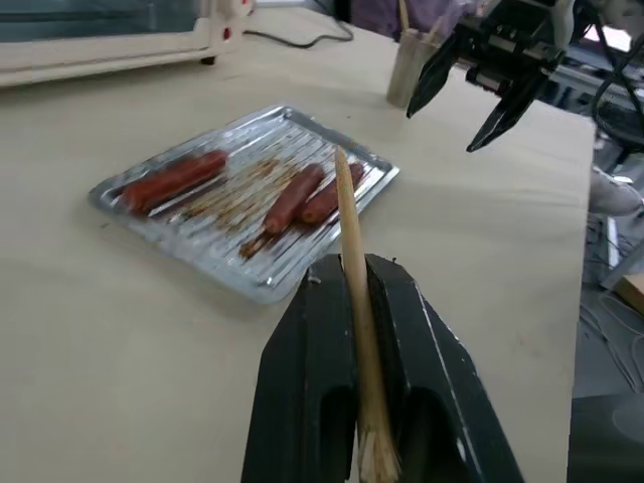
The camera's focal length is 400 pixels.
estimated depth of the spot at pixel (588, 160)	55 centimetres
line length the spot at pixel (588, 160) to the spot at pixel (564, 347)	41 centimetres
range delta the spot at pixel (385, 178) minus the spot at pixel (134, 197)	11 centimetres
